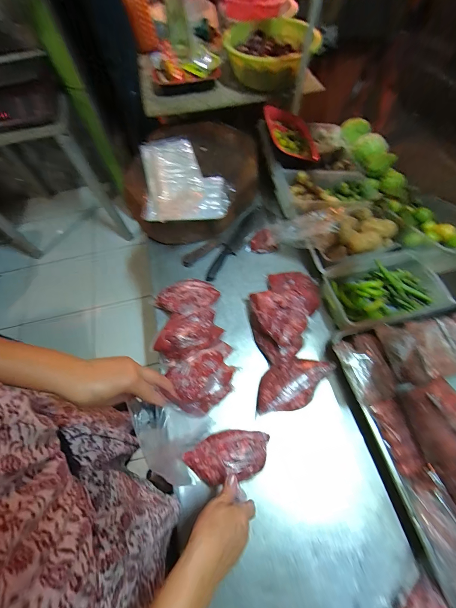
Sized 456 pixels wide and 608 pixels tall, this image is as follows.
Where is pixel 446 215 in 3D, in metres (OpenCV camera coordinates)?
(0.595, -0.243, 0.689)

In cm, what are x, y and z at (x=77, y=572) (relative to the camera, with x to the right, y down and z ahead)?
(-13.4, 24.1, 22.6)

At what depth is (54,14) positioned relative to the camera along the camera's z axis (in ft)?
2.62

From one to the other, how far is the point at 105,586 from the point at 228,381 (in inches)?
13.22

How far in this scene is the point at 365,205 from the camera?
71.2 centimetres

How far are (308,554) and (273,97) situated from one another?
1.20m

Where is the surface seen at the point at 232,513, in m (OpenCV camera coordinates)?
(0.006, 0.295, 0.356)

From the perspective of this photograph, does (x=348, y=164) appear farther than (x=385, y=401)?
Yes

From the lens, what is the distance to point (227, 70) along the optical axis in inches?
31.76

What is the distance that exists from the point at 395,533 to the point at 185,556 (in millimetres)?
389

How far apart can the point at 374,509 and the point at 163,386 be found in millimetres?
453

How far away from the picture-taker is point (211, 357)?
0.53m

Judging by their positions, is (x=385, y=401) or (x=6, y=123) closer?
(x=385, y=401)

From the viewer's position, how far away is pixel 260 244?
0.72 m

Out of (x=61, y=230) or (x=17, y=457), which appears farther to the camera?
(x=61, y=230)

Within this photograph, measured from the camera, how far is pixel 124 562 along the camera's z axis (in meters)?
0.32

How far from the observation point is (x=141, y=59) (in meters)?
0.93

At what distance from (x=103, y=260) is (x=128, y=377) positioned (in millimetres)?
1399

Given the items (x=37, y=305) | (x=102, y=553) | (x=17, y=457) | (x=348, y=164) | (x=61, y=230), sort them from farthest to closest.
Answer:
(x=61, y=230) → (x=37, y=305) → (x=348, y=164) → (x=102, y=553) → (x=17, y=457)

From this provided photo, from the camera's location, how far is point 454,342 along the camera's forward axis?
59.2 cm

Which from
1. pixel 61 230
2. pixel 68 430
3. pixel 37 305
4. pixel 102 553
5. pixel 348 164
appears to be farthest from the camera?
pixel 61 230

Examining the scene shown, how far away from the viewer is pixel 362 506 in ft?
1.56

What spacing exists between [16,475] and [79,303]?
1.45m
